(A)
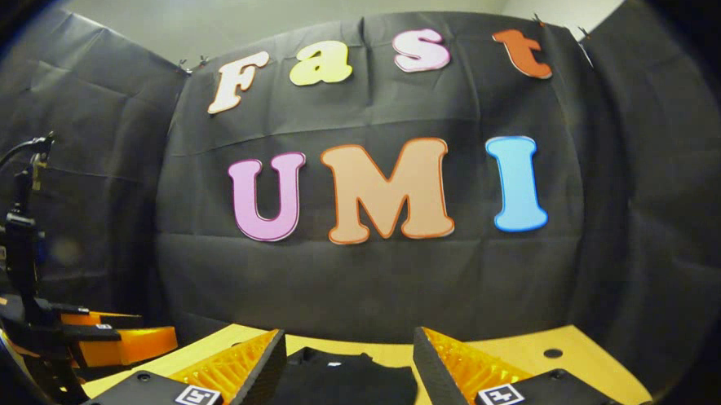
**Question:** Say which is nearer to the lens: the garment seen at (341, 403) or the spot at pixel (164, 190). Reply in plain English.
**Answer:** Going with the garment seen at (341, 403).

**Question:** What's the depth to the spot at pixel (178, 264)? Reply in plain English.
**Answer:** Its depth is about 85.1 cm.

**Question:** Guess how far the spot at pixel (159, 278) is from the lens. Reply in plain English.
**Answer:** Approximately 85.7 cm.

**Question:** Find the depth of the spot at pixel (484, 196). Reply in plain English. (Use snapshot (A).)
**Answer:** Close to 76.2 cm.

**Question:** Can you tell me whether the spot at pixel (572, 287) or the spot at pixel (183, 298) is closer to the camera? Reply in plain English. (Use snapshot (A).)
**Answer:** the spot at pixel (572, 287)

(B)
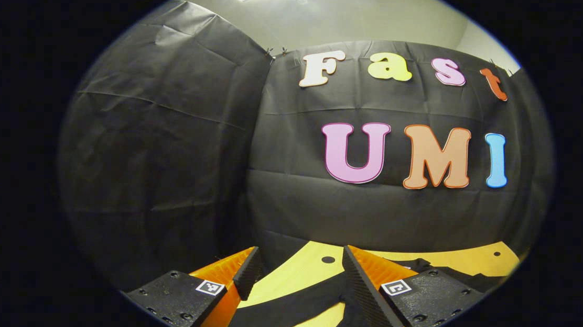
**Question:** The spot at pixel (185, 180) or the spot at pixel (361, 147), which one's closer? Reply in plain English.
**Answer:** The spot at pixel (185, 180) is nearer.

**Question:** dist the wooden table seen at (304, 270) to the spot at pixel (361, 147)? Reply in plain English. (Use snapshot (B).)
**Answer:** I'd say 57.7 cm.

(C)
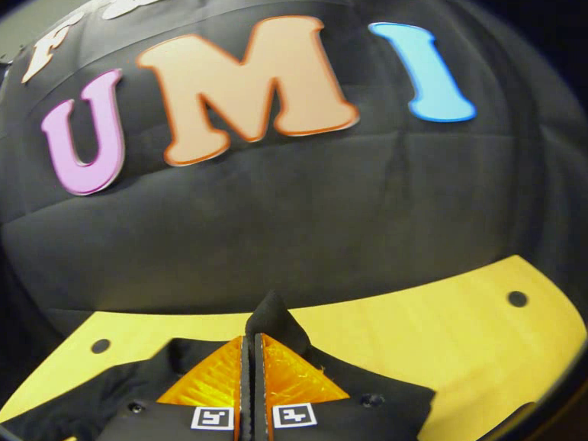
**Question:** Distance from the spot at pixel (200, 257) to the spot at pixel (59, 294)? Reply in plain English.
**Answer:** Roughly 51.9 cm.

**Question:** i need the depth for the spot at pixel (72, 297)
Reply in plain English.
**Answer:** About 47.5 cm.

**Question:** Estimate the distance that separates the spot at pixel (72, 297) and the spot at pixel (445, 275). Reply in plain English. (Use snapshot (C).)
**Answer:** That's roughly 103.1 cm.

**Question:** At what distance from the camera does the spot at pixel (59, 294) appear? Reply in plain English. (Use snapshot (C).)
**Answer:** 47.3 cm, roughly.

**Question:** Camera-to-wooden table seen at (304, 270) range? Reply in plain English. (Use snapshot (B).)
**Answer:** It's about 43.5 cm away.

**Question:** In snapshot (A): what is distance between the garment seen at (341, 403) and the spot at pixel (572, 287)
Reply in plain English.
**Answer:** I'd say 83.1 cm.

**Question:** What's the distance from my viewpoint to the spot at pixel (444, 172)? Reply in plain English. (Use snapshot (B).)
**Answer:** The depth is 47.5 cm.

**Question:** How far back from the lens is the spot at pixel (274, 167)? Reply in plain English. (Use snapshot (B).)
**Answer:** Maybe 80.8 cm.

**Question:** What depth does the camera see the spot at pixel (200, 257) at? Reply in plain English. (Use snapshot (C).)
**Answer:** 51.4 cm or so.

